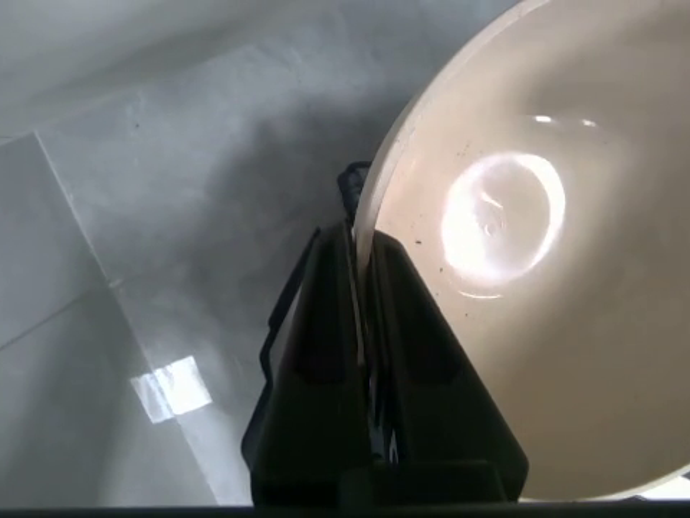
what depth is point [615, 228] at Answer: The camera sees point [615, 228] at a depth of 0.171 metres.
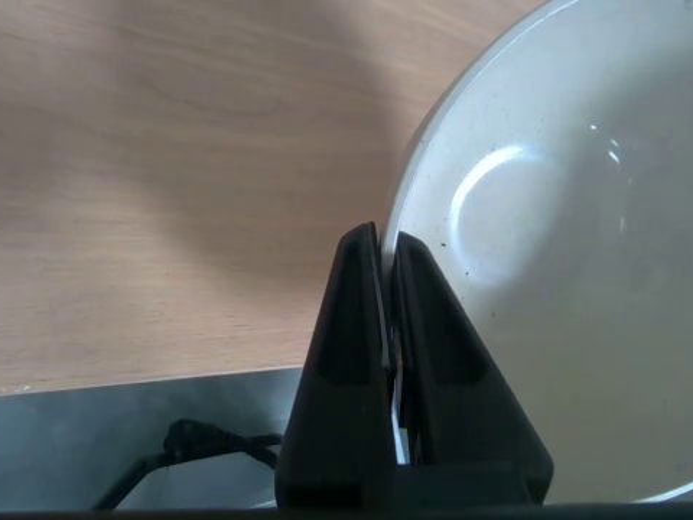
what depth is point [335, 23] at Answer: The camera sees point [335, 23] at a depth of 0.230 metres.
